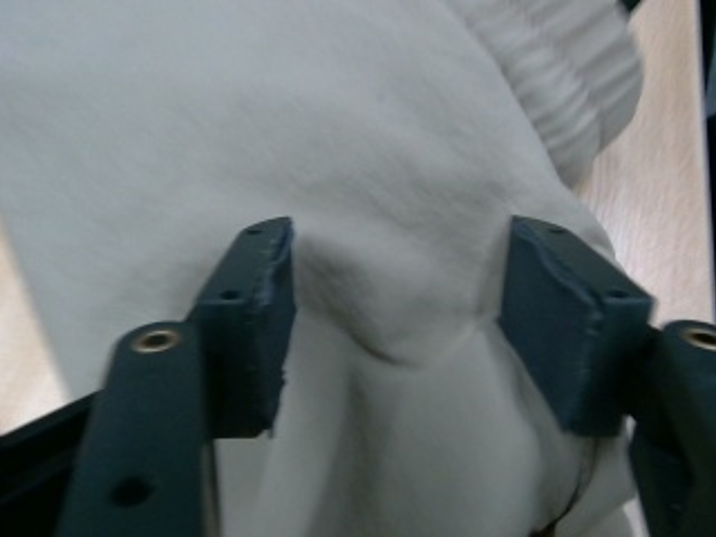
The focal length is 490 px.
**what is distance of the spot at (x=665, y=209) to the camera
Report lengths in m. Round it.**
0.14 metres.

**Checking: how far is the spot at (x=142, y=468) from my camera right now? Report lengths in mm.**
52 millimetres.

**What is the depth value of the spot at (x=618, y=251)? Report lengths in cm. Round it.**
14 centimetres.

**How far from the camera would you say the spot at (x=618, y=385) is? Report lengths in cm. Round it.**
8 centimetres.

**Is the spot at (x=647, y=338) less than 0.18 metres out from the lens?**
Yes.

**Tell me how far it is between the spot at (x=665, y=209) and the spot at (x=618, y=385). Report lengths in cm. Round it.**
9 centimetres.

